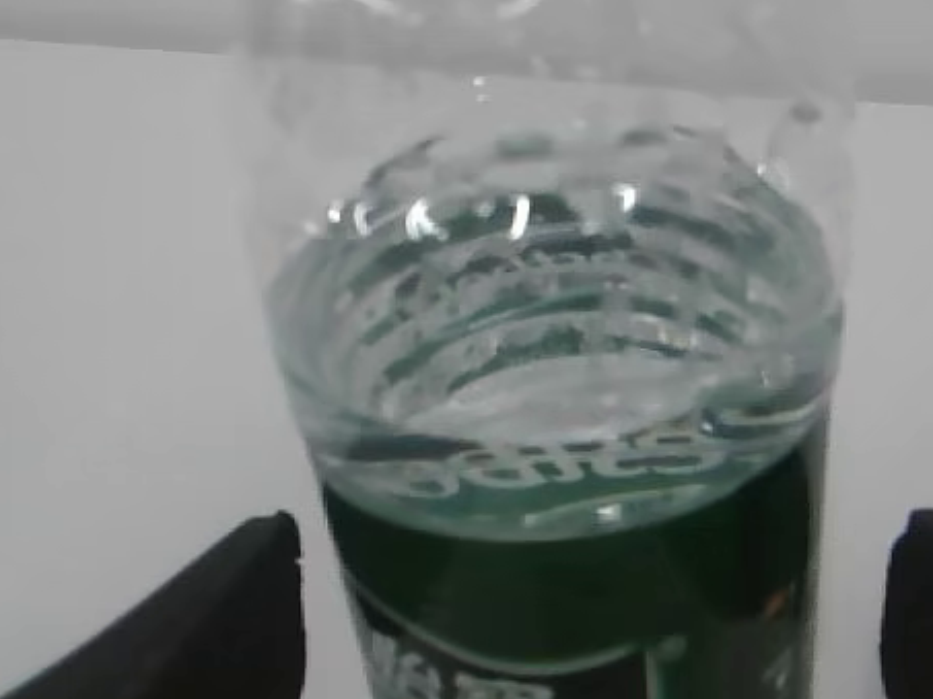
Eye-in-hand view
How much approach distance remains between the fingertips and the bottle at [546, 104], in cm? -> Roughly 27.1 cm.
